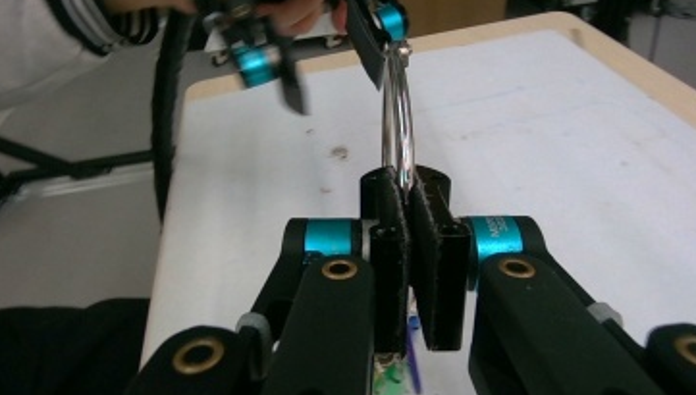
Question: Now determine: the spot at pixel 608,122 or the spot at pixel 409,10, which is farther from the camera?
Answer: spot at pixel 409,10

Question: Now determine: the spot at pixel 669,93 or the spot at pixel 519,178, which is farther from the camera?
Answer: spot at pixel 669,93

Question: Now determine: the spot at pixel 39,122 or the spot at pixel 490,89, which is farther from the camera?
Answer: spot at pixel 39,122

